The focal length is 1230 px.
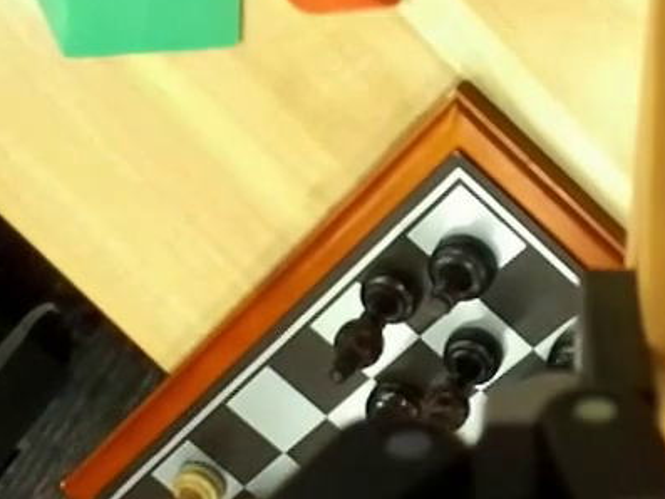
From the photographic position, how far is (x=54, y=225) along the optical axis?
0.673 metres

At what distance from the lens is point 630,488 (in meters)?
0.109

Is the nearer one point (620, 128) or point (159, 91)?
point (620, 128)

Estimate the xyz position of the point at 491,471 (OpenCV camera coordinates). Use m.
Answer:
(0.016, 0.022, 0.122)

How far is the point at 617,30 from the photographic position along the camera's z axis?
490mm

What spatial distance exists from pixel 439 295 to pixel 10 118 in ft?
0.795

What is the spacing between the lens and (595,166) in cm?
52.6

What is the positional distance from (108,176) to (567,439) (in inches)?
21.39

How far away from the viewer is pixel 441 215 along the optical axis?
0.544 metres

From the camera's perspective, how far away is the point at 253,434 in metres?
0.662

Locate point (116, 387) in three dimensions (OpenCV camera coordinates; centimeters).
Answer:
(-33.6, 22.0, 206.5)

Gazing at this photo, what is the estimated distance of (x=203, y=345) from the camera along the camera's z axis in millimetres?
645

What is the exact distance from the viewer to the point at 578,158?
527mm

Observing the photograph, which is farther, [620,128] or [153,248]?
[153,248]

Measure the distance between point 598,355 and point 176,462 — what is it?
0.573 metres

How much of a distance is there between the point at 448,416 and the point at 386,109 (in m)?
0.140

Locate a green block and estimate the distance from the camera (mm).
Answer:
(144, 10), 537 mm
